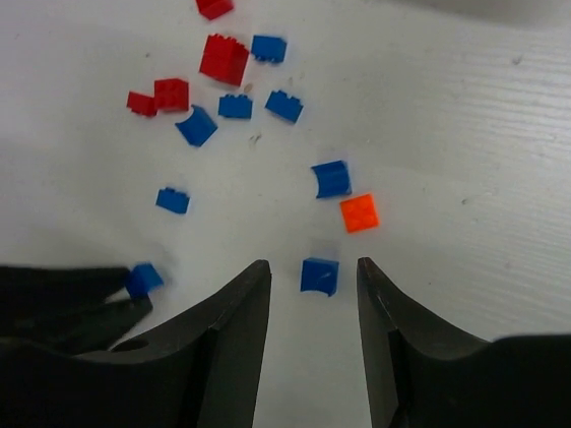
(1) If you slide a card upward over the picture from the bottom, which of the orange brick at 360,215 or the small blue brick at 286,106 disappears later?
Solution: The small blue brick.
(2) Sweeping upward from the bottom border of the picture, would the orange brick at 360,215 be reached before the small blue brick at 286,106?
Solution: Yes.
